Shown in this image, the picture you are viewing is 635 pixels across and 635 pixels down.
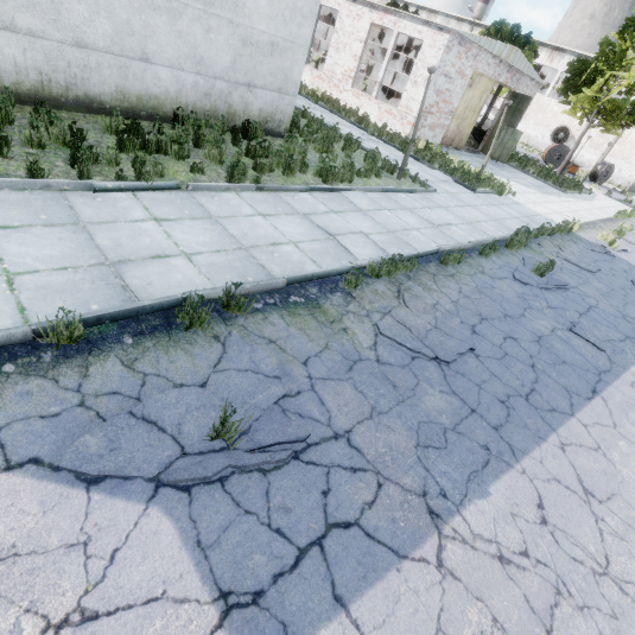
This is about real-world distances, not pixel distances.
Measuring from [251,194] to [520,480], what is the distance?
683 cm

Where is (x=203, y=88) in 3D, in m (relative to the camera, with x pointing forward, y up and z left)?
(9.78, 5.93, 2.93)

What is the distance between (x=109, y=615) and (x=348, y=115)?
2064 cm

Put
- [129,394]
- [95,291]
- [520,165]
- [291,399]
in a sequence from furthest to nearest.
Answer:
[520,165] → [95,291] → [291,399] → [129,394]

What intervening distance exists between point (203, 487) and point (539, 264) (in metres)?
9.43

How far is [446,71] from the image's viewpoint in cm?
1835

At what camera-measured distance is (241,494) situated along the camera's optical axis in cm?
314

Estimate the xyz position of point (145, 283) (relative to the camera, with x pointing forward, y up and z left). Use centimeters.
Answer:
(470, 43, 209)

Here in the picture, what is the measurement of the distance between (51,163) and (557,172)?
33325mm

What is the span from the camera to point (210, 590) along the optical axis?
2597 millimetres

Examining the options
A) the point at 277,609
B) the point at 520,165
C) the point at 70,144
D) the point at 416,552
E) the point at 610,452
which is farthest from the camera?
the point at 520,165

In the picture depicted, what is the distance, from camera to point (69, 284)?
4377mm

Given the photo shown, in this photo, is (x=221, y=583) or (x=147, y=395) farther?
(x=147, y=395)

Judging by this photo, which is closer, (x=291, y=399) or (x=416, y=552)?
(x=416, y=552)

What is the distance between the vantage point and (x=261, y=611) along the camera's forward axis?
8.49ft

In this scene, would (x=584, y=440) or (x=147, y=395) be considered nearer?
(x=147, y=395)

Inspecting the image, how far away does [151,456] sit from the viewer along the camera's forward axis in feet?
10.3

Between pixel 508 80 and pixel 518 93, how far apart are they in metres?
1.10

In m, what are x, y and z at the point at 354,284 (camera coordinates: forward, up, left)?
(5.96, 0.53, -0.59)

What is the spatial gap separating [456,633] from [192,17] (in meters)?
11.6

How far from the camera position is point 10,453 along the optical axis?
288 cm

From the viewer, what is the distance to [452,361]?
5.36 meters

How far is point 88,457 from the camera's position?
9.72ft
